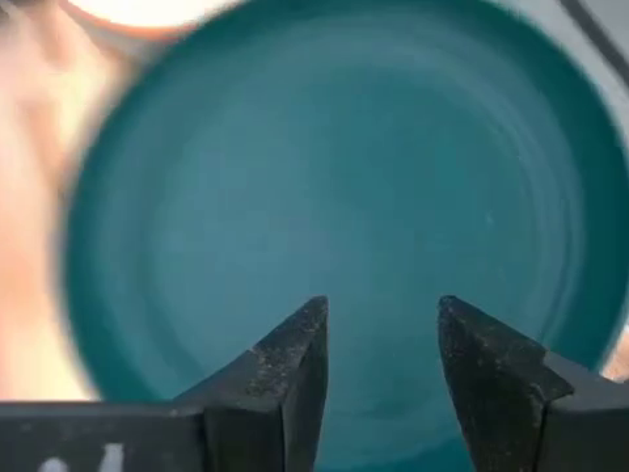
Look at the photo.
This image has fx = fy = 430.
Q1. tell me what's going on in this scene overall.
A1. a gripper's two dark fingers are open in front of a big teal plate that fills most of the view. there's a blurry, warm-toned area on the left and part of a pale, orange-rimmed item at the top left. the plate looks empty.

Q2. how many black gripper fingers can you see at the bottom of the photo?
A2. two fingers

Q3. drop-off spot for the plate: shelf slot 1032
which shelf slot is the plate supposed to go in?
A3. the plate is supposed to go in shelf slot 1032.

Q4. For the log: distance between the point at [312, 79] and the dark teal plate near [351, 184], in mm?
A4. approx. 59 mm

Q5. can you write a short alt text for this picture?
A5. a round teal plate seen from above, with two dark gripper fingers reaching in from the bottom edge.

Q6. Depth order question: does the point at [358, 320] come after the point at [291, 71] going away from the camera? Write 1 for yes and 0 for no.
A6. 0

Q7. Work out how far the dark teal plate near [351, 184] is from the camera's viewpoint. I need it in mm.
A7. approx. 202 mm

